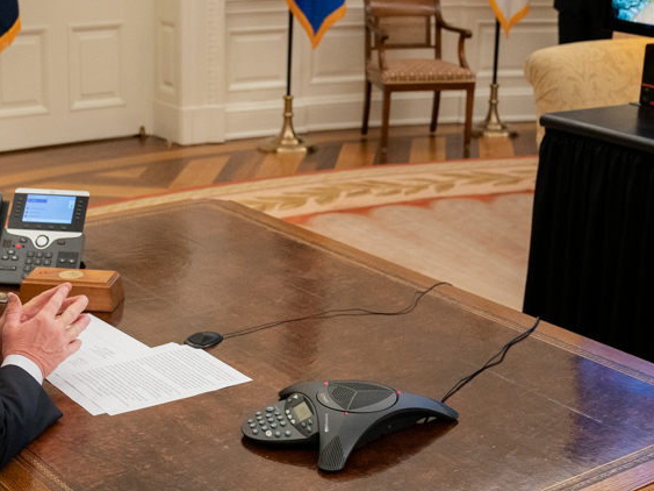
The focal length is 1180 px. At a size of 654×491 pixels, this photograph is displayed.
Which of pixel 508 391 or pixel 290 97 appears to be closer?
pixel 508 391

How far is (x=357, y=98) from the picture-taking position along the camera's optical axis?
766 centimetres

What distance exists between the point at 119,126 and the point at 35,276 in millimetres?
4869

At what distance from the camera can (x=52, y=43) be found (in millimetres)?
6820

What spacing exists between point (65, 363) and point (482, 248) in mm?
3393

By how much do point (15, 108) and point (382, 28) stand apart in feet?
7.42

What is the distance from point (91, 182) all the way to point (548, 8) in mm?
3482

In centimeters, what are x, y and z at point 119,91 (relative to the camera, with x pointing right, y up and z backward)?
(-127, 94, -718)

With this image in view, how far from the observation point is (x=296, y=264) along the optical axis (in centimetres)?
268

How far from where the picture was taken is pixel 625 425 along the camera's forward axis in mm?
1957

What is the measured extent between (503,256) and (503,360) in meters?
3.08

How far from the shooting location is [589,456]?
184cm

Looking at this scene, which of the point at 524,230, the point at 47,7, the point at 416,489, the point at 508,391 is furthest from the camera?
the point at 47,7

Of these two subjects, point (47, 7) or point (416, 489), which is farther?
point (47, 7)

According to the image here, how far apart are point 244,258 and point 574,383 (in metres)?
0.90

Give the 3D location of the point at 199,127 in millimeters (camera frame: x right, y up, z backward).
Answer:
(-768, 709, -7087)

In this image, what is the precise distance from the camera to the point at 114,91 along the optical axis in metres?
7.16

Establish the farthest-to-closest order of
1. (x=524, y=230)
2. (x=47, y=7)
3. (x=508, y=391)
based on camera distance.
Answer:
(x=47, y=7), (x=524, y=230), (x=508, y=391)

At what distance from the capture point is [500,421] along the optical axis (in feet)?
6.39

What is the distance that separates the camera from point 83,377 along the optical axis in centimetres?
209

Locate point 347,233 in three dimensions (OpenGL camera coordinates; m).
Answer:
(0.10, 0.06, -5.42)

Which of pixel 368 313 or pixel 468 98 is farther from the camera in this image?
pixel 468 98

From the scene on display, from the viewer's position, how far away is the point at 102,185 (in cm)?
615
